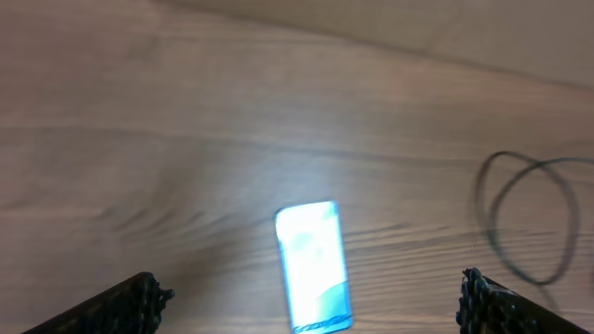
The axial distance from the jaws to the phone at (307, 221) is 25.7 cm.
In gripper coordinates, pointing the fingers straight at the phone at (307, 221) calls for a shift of 0.8 cm to the left and 15.0 cm down.
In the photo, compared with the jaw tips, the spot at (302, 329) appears lower.
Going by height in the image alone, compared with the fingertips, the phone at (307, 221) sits higher.
